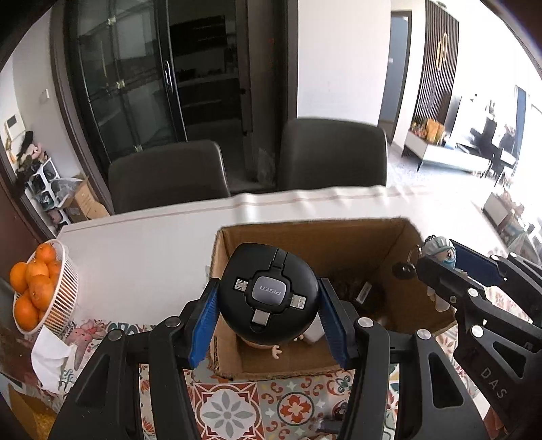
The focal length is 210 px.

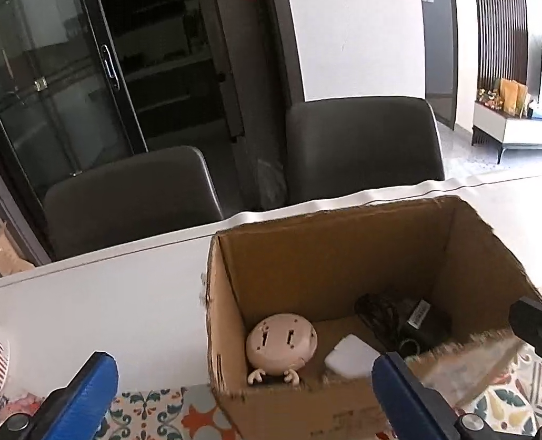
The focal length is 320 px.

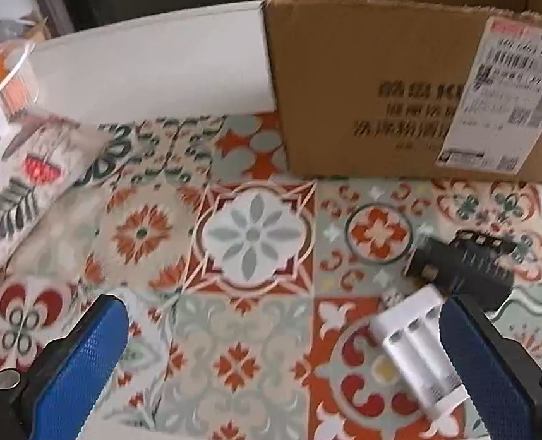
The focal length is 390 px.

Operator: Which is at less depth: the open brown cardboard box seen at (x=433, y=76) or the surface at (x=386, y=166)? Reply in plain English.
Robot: The open brown cardboard box seen at (x=433, y=76), it seems.
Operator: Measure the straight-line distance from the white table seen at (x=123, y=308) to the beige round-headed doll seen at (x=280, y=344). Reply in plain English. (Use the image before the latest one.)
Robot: Approximately 257 millimeters.
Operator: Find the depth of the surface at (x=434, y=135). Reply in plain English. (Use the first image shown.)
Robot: That's 1652 millimeters.
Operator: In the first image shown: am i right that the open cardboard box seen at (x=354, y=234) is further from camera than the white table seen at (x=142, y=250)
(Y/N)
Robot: N
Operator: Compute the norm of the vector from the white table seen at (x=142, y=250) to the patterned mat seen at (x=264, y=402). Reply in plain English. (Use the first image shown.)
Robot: 372 millimeters or so.
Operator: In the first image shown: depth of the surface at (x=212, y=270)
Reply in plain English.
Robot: It's 179 millimeters away.
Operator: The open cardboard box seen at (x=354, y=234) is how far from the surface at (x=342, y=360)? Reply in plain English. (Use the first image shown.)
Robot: My estimate is 190 millimeters.
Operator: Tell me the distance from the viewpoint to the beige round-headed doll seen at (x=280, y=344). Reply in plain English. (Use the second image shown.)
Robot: It's about 290 millimeters away.
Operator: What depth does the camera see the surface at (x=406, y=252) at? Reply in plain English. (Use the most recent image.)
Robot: That's 262 millimeters.
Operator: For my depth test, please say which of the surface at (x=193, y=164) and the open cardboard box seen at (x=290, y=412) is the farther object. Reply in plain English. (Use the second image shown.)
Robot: It would be the surface at (x=193, y=164).
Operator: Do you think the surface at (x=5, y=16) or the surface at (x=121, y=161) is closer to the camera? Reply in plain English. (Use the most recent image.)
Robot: The surface at (x=121, y=161) is in front.
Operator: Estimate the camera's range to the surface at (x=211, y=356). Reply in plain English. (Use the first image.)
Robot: Somewhere near 130 millimeters.
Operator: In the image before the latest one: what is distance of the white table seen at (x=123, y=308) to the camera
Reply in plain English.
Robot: Looks like 418 millimeters.
